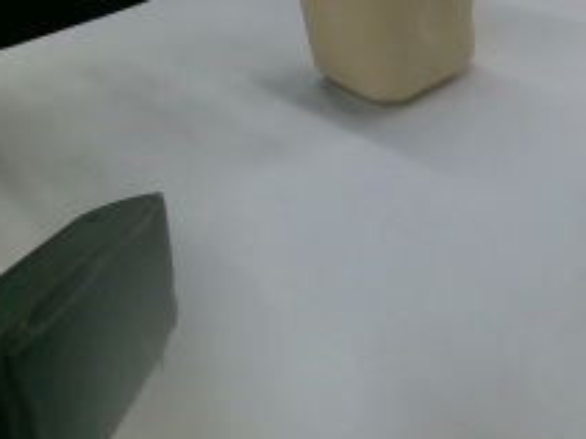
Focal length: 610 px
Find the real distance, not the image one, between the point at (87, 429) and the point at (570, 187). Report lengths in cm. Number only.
23.8
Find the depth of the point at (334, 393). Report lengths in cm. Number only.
21.0
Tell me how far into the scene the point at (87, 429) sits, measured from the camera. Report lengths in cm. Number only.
7.6
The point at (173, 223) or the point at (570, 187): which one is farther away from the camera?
point at (173, 223)
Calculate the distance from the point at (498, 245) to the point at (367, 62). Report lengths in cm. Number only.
13.6
